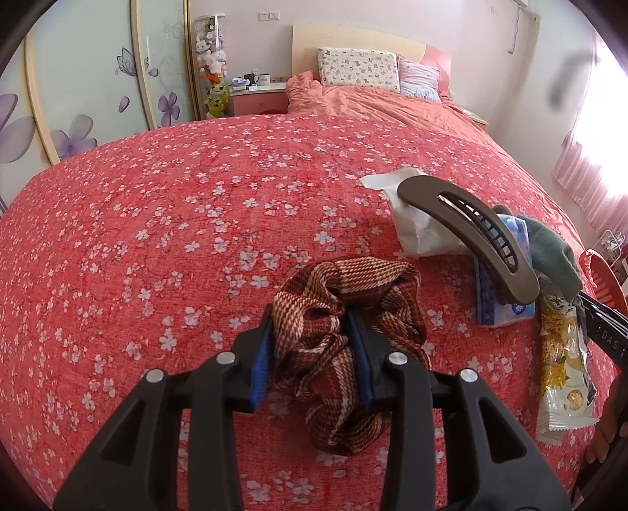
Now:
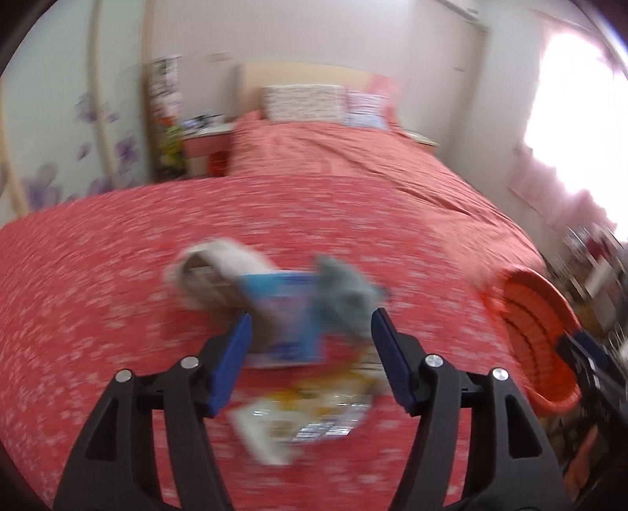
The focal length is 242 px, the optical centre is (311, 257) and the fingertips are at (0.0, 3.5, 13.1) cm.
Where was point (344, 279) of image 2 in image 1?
[550, 236]
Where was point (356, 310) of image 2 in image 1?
[570, 261]
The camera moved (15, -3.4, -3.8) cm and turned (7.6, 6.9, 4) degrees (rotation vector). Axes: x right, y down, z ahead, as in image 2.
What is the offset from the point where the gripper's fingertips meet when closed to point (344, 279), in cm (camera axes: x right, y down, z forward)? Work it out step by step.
Match in image 1: (550, 236)
Lens distortion: too large to triangulate
Depth: about 19.0 cm
Right of the camera = (x - centre x) * depth / focal length = (344 - 311) * 19.0 / 242 = 2.6 cm
Down from the camera = (y - centre y) * depth / focal length = (279 - 257) * 19.0 / 242 = 1.7 cm
Offset = (right, down, depth) - fingertips = (2.6, 1.7, 19.0) - (0.0, 3.5, 13.1) = (2.6, -1.8, 5.9) cm
If I closed now, would that point be between the fingertips? no
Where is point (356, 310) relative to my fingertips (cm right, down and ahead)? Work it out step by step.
Match in image 1: (570, 261)
Lens distortion: too large to triangulate
Depth: about 17.2 cm
Right of the camera: about 3.3 cm
Down from the camera: about 3.9 cm
Offset = (right, down, depth) - fingertips = (3.3, 3.9, 17.2) - (0.0, 3.5, 13.1) = (3.3, 0.4, 4.1) cm
If I closed now, would that point be between the fingertips? no
